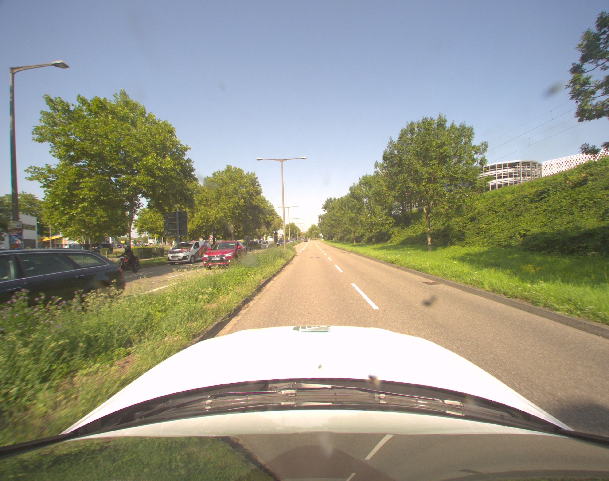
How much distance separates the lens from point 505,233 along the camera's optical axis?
45.8 feet

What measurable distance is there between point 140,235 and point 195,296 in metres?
42.3

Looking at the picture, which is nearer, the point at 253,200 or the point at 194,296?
the point at 194,296

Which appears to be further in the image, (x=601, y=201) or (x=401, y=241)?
(x=401, y=241)

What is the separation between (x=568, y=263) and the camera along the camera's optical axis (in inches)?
307

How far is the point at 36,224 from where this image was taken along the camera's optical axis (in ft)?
219

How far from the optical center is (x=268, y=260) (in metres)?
11.3

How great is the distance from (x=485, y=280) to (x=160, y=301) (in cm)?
789

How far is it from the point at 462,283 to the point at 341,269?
547 centimetres

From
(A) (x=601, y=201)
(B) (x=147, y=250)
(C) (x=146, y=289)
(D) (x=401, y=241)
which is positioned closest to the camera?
(C) (x=146, y=289)

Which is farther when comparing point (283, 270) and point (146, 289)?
point (283, 270)

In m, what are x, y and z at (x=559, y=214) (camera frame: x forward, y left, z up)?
(12.50, -13.72, 1.33)

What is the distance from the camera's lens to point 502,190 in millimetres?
23371

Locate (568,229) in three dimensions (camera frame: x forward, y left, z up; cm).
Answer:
(1024, -1169, 42)

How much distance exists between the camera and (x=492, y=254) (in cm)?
1126

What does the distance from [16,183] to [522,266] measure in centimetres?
2164

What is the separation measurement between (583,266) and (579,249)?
344 centimetres

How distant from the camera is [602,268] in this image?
6.68 meters

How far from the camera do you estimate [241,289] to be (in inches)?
232

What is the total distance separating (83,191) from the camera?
15.1 metres

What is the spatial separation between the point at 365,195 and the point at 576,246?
2116cm

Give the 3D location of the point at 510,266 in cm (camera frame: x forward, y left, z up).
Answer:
(866, -765, -101)

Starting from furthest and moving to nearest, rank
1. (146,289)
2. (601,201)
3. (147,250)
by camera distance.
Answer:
(147,250) > (601,201) > (146,289)
